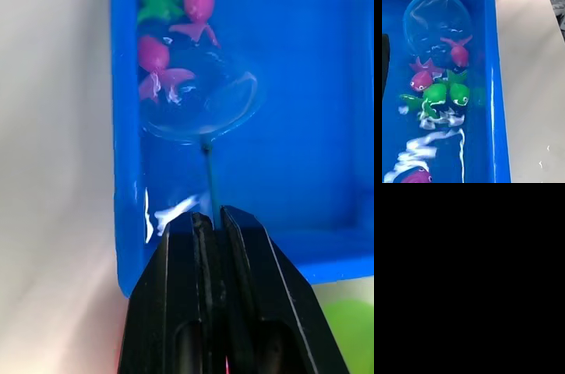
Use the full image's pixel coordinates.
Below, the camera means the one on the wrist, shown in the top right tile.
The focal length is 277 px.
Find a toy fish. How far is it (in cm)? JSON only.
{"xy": [442, 92], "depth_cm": 23.5}
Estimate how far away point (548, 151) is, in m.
0.240
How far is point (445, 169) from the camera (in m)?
0.204
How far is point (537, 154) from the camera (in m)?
0.236
